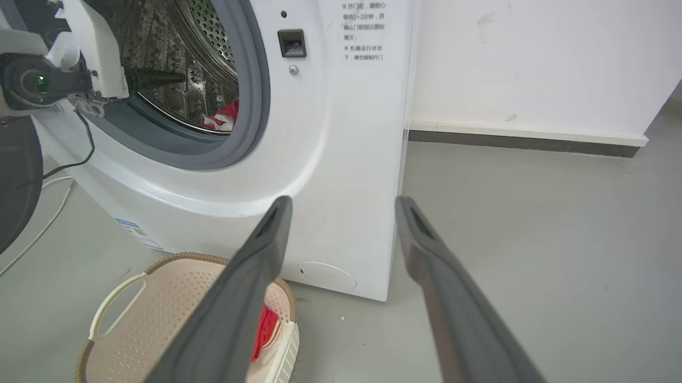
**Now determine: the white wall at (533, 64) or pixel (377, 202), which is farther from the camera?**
white wall at (533, 64)

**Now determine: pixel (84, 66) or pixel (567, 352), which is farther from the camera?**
pixel (567, 352)

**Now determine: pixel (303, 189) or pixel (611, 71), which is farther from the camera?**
pixel (611, 71)

